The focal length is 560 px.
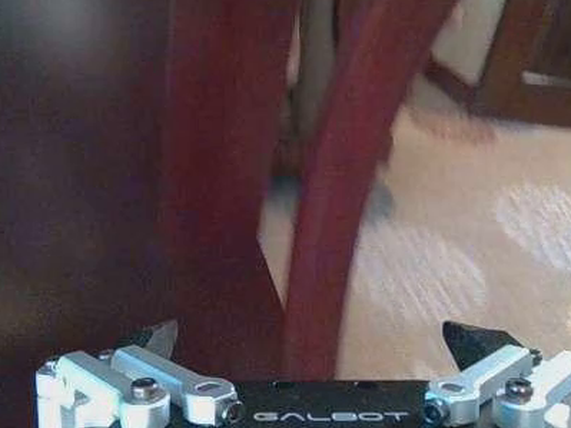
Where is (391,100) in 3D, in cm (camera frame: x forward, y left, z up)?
(49.0, -9.3, 9.9)

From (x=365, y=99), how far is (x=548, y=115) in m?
1.763

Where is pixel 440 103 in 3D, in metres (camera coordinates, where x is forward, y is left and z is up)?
(2.055, -0.570, 0.407)

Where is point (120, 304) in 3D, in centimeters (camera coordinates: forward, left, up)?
(88.6, 26.0, -14.2)

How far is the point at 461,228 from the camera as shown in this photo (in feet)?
4.435

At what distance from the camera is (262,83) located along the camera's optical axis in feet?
2.807

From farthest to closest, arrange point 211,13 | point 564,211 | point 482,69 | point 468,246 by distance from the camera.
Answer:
point 482,69 > point 564,211 > point 468,246 > point 211,13

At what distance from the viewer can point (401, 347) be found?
994mm

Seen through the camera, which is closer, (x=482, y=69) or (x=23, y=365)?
(x=23, y=365)

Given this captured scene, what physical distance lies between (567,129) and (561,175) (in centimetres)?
42.3

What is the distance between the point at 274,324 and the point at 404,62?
54.0cm

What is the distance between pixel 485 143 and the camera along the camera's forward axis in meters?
1.804

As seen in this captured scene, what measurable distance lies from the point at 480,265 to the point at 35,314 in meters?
0.899

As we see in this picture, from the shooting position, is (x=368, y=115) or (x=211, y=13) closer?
(x=368, y=115)

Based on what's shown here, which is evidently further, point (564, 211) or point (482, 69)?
point (482, 69)

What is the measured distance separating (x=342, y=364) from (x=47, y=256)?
20.05 inches

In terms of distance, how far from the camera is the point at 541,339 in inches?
41.60

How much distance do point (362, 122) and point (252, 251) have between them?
0.561m

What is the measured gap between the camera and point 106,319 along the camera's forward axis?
857 millimetres

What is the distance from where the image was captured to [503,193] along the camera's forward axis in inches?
60.41

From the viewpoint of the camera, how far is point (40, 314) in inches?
33.23

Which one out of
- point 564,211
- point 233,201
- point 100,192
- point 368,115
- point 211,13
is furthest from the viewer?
point 564,211

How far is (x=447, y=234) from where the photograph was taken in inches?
52.14
